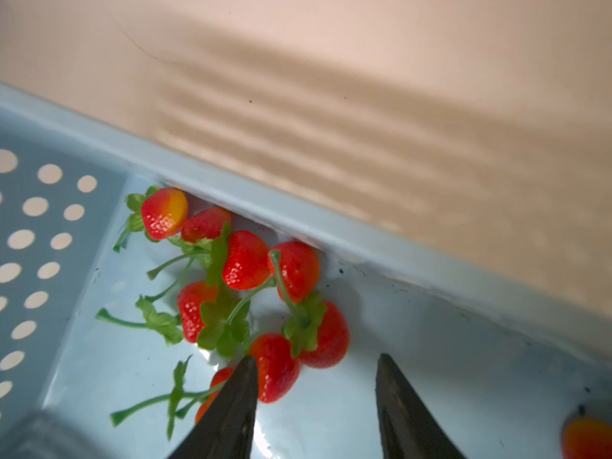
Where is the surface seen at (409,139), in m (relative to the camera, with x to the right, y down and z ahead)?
(0.054, -0.044, 0.134)

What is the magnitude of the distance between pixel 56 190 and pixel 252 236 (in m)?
0.096

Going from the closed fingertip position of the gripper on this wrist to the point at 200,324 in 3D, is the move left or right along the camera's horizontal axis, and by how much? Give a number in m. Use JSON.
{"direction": "left", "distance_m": 0.051}

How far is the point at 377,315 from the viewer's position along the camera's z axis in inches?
4.88

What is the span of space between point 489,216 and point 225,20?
0.596ft

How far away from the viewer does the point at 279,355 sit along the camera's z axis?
11.2cm

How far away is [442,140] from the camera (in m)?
0.132

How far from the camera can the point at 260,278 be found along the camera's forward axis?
12.2cm

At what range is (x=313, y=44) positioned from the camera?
146mm

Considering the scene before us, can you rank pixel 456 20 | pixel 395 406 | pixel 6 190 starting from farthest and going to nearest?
1. pixel 456 20
2. pixel 6 190
3. pixel 395 406

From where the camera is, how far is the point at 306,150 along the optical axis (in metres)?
0.141

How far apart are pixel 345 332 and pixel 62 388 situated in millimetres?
159

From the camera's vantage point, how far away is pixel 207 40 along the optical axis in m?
0.156

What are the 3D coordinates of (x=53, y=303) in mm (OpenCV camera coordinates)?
(-135, 37, 137)

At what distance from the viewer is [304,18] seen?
0.487 feet

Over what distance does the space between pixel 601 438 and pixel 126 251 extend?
232mm

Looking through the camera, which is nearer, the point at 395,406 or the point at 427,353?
the point at 395,406

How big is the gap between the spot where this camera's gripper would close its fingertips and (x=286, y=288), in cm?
3.2

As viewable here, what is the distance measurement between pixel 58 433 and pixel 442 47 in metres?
0.285

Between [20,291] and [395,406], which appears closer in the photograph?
[395,406]

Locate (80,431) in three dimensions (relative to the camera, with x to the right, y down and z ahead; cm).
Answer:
(-12.1, 10.2, 14.0)

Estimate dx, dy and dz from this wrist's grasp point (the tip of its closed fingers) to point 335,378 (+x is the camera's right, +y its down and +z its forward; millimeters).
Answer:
(13, 17, 28)

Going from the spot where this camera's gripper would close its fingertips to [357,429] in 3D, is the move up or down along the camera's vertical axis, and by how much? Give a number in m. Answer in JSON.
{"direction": "down", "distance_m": 0.037}

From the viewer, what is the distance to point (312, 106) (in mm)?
143

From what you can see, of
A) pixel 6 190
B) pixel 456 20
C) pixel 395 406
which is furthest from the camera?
pixel 456 20
